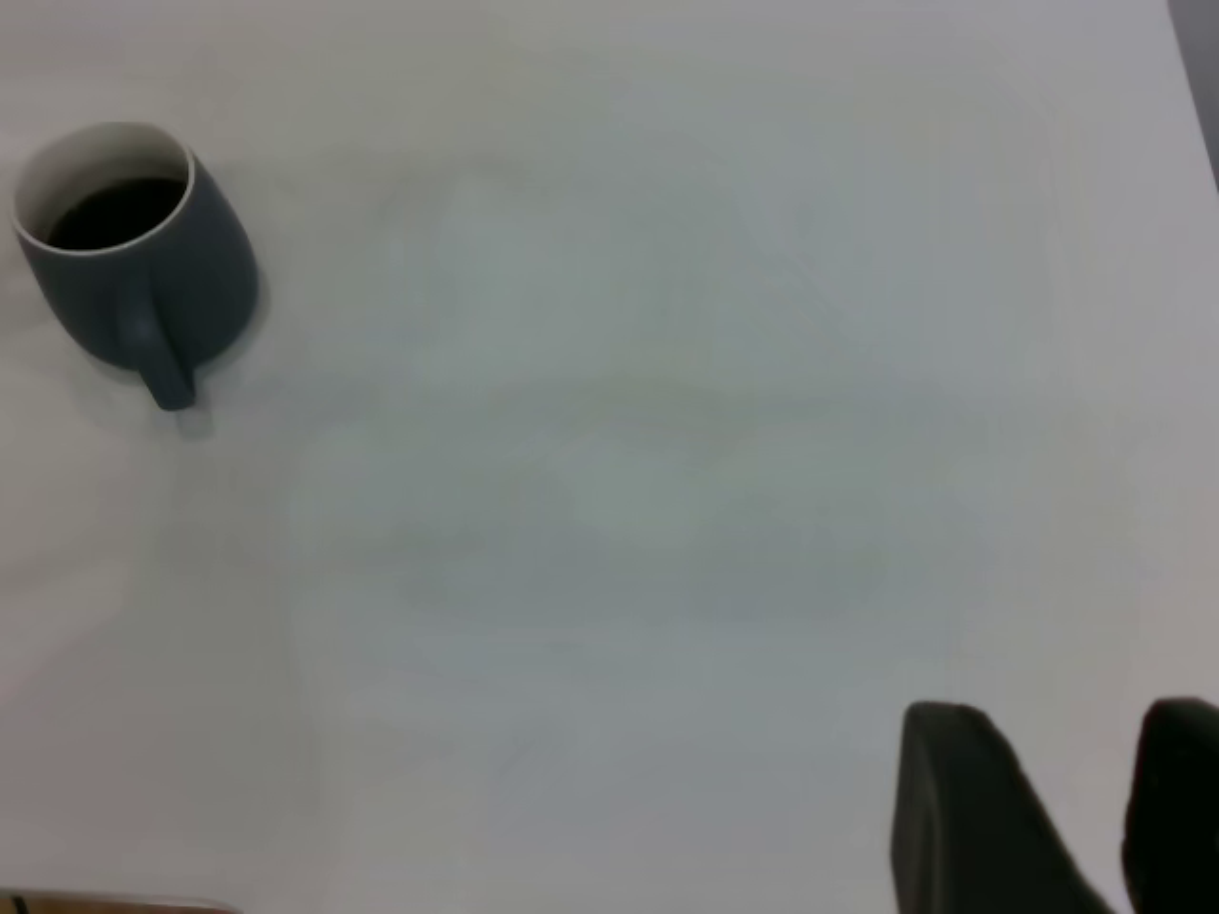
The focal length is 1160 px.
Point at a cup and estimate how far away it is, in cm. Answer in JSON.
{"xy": [136, 259], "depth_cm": 49.7}
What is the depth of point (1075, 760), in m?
0.47
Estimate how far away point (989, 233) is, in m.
0.62
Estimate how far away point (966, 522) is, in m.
0.53
